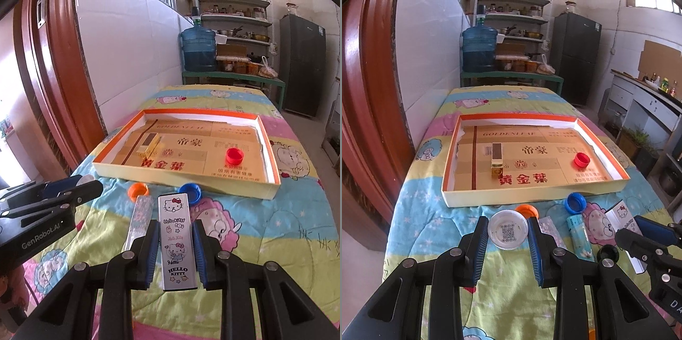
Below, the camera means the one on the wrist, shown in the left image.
What distance separates the orange cap located at (138, 190) from the camera, in centimeters?
23.6

Is the camera more than 32 centimeters away from the blue cap located at (191, 191)?
nope

Report the depth value at the cartoon blanket located at (270, 222). Give it in centimeters.
17.1

I'm checking: the orange-rimmed cardboard tray located at (181, 180) further than 10 centimeters from the camera?
yep

Distance from point (220, 180) to the orange-rimmed cardboard tray located at (181, 180), in centimeters?
5.5

Compute the depth of the gold box located at (149, 146) in camera coordinates. Give it in centimeters.
29.6

